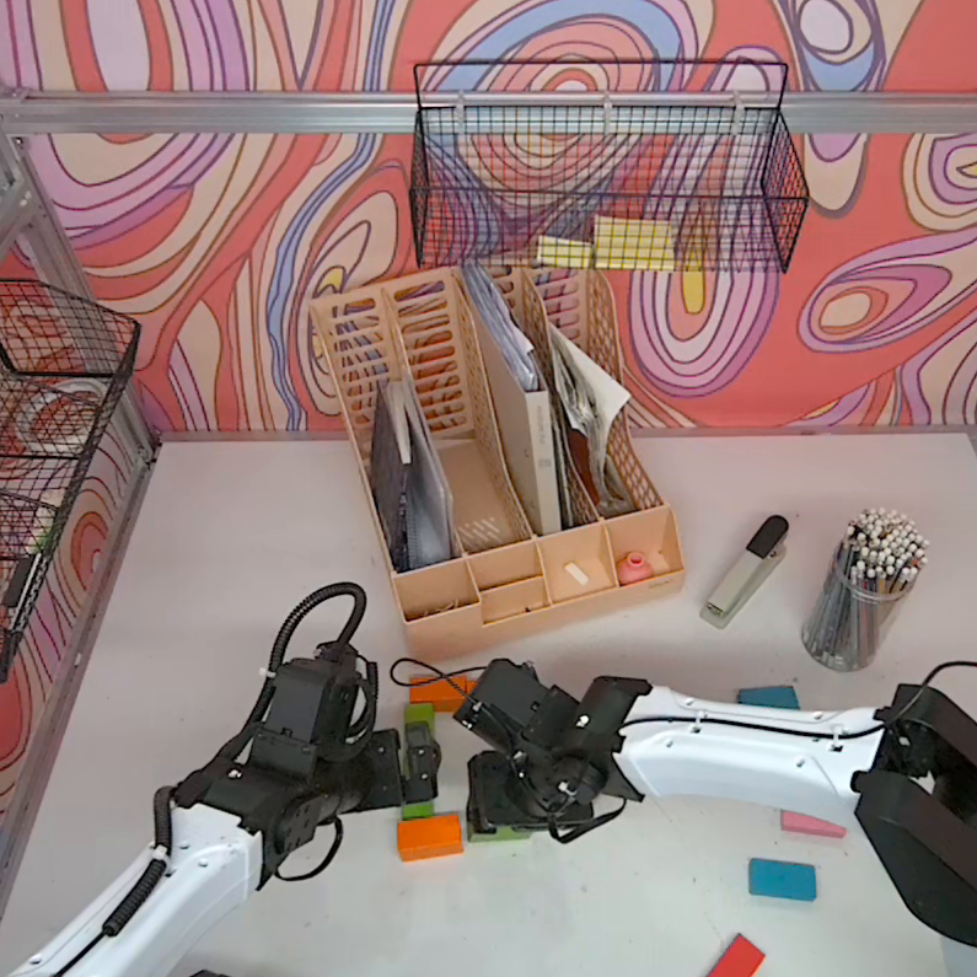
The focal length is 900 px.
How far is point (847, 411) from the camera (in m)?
1.25
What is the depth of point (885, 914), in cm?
84.2
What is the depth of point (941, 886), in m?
0.48
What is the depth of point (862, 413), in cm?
125.6
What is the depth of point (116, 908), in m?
0.50
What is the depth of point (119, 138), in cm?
94.6
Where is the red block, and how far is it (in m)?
(736, 965), 0.805 m
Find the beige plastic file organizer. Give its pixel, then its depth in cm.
(511, 476), 105.8 cm
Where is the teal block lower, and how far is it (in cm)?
(794, 882), 85.1 cm
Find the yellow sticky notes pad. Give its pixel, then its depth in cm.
(639, 245), 84.1 cm
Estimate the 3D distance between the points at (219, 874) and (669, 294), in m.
0.84
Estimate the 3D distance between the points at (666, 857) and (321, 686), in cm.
41.6
